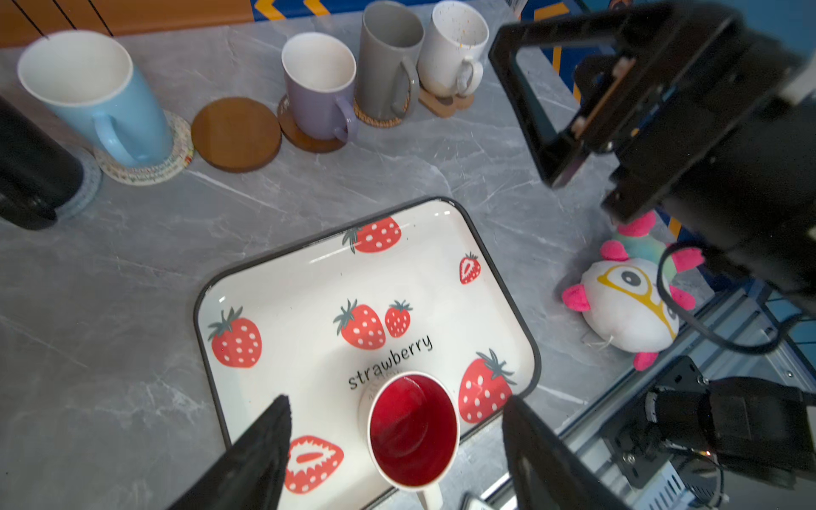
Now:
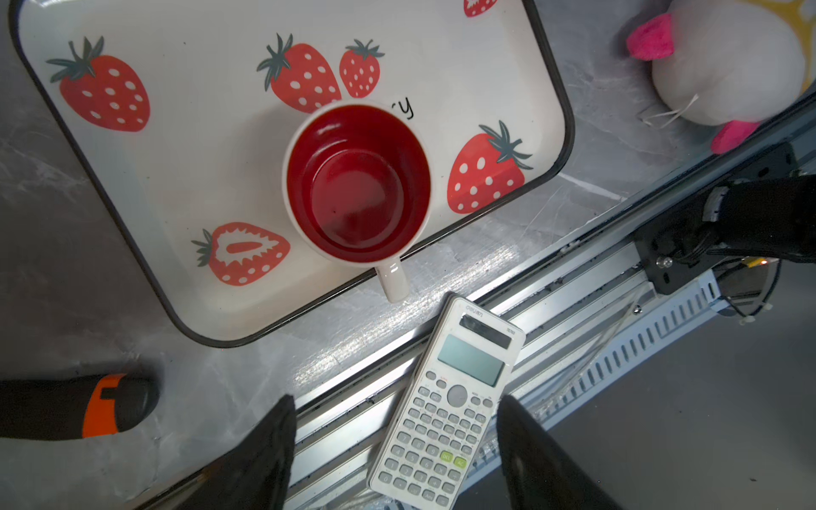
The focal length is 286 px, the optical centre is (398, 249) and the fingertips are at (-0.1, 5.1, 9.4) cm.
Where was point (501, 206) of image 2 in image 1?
[499, 416]
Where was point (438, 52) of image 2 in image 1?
[446, 305]
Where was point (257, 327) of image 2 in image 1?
out of view
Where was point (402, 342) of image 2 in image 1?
out of view
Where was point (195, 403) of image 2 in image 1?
out of view
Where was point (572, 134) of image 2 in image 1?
[539, 360]
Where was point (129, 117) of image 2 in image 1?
[247, 357]
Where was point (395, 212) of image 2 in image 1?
[425, 427]
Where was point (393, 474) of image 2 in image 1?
out of view
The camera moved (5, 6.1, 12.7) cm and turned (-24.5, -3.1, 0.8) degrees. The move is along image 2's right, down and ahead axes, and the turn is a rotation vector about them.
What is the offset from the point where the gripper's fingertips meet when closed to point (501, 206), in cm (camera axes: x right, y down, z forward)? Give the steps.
Same point in image 1: (499, 416)
Lens distortion: small, but non-square pixels can throw off triangulation
Depth ≈ 24.2 cm
Right of the camera ≈ 8.8 cm
Down from the camera ≈ -3.5 cm
From the fingertips = (right, down, depth) − fingertips = (8.8, -3.5, 24.2) − (-0.1, 5.1, 9.4) = (8.9, -8.6, 14.8) cm
Between the fingers? no
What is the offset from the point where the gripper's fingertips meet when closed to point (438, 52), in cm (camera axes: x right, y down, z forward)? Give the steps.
Same point in image 1: (446, 305)
Lens distortion: small, but non-square pixels can throw off triangulation
Depth ≈ 24.0 cm
Right of the camera ≈ 3.4 cm
Down from the camera ≈ -15.5 cm
From the fingertips = (right, down, depth) − fingertips = (3.4, -15.5, 24.0) − (-0.1, 5.1, 9.4) = (3.5, -20.6, 14.6) cm
Between the fingers? no
